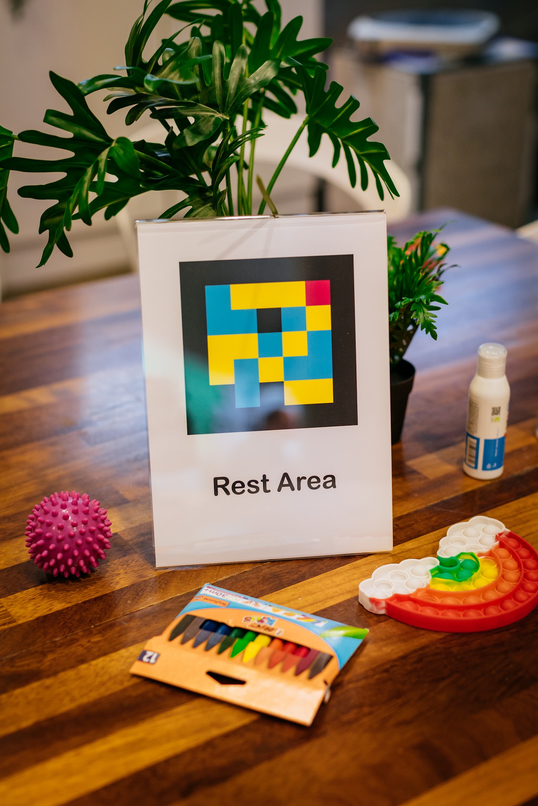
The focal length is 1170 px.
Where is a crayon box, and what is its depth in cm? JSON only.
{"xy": [250, 653], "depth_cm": 88.9}
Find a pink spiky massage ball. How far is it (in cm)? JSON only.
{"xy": [68, 534], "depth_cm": 95.8}
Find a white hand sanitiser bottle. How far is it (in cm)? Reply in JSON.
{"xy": [487, 415], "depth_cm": 107.1}
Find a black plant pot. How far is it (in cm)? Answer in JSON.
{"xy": [400, 397], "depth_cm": 111.2}
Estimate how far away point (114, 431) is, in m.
1.202
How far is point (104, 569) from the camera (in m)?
1.000
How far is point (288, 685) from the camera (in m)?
0.867
